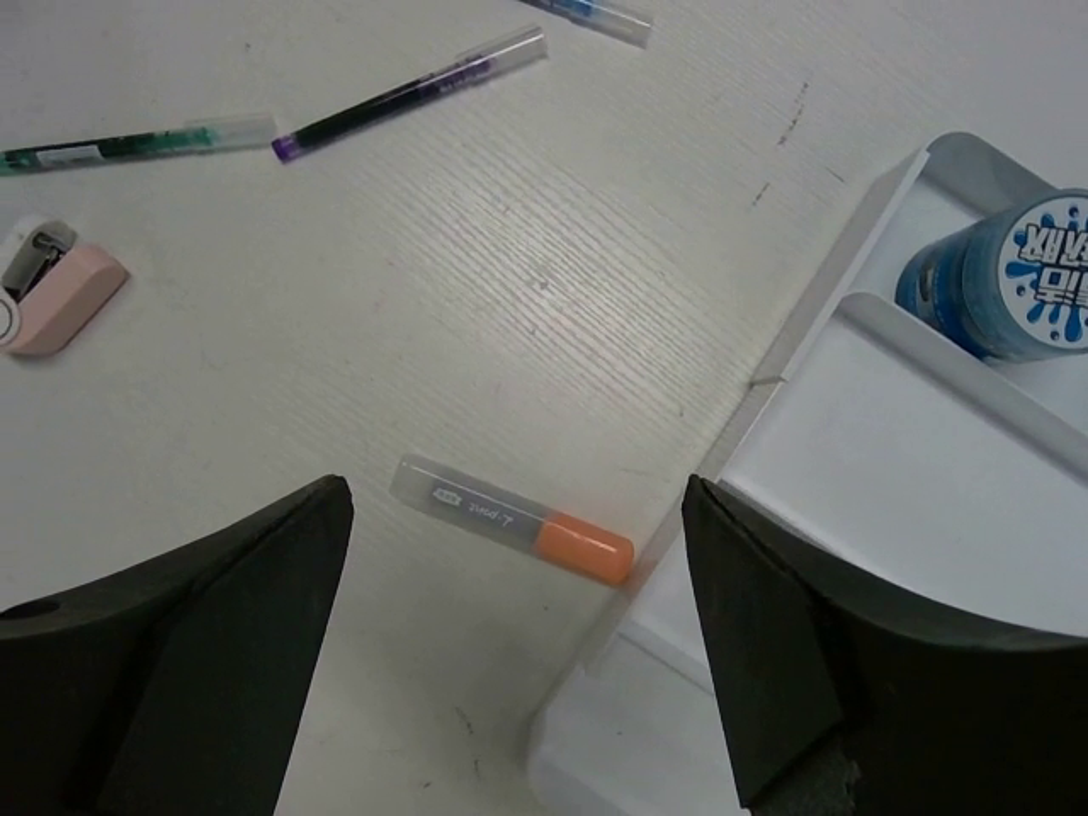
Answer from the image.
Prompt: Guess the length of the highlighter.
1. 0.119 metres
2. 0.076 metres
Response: 1

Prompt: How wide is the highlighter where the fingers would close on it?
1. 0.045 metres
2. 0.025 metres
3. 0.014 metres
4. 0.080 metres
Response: 2

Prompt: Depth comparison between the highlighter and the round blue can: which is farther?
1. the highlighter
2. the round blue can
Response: 1

